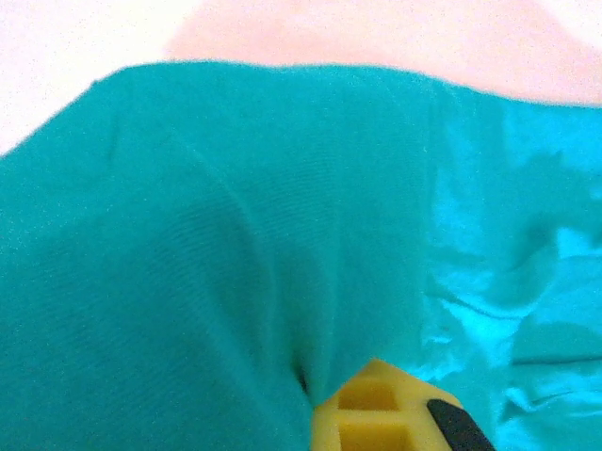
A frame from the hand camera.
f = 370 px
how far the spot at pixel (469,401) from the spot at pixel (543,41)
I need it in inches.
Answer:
7.6 inches
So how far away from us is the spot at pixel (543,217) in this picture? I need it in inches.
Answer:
7.6 inches
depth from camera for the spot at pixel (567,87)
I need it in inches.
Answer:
7.8 inches
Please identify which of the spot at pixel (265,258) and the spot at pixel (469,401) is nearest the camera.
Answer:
The spot at pixel (265,258)
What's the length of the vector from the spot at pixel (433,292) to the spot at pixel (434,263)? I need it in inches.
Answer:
0.6 inches
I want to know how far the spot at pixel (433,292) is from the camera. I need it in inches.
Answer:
7.3 inches
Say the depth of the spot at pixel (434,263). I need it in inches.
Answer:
7.3 inches
